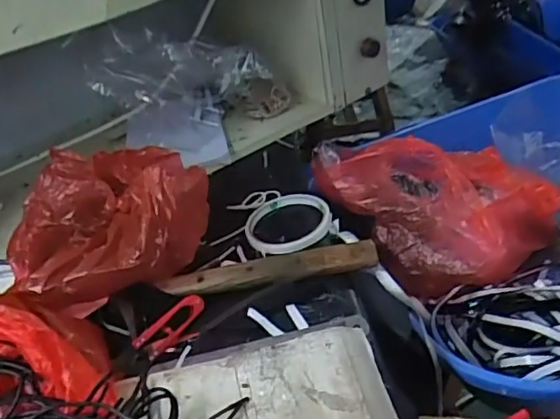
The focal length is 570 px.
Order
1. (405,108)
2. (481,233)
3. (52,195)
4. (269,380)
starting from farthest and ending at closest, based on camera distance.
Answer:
(405,108), (481,233), (52,195), (269,380)

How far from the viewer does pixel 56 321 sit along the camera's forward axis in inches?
17.64

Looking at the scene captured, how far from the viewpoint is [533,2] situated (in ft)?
6.309

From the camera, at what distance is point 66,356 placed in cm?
37.3

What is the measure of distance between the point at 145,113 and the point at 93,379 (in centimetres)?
37.9

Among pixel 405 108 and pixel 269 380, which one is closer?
pixel 269 380

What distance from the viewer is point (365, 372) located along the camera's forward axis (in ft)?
1.273

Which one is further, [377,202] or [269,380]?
[377,202]

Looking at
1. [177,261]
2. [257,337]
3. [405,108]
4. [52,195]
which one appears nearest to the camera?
[257,337]

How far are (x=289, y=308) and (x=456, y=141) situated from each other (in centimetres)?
61.1

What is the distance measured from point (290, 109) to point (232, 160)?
0.116m

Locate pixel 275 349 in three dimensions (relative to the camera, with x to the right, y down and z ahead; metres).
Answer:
(-0.003, 0.102, 0.412)

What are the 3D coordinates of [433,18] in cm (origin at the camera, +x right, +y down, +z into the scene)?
(67.1, -83.8, 250.3)

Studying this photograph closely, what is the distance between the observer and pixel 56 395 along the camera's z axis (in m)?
0.370

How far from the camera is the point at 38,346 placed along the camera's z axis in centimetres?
35.7

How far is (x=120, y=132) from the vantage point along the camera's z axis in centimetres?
78.2

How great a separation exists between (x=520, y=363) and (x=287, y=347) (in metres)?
0.288

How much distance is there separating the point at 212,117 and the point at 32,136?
321 mm

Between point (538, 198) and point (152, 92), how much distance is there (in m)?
0.515

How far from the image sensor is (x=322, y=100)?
76.1 centimetres

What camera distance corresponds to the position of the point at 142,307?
1.602 feet

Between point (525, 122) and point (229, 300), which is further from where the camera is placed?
point (525, 122)

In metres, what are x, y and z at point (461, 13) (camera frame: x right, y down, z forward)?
(0.699, -0.758, 2.204)
